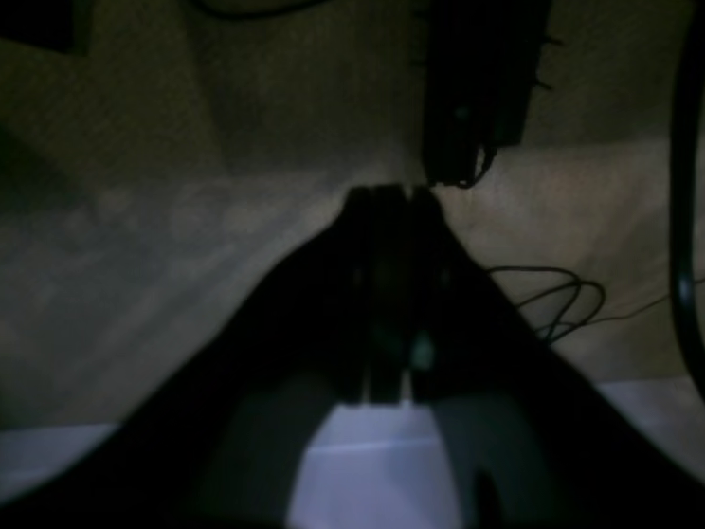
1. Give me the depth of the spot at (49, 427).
Approx. 1.203 m
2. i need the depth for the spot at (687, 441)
Approx. 1.092 m
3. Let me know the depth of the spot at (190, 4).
Approx. 0.551 m
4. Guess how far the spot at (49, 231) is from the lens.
Approx. 0.795 m
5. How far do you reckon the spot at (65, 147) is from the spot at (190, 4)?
Approx. 0.273 m
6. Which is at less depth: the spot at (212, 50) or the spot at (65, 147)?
The spot at (212, 50)
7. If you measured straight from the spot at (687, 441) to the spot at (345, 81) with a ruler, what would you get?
Approx. 1.071 m
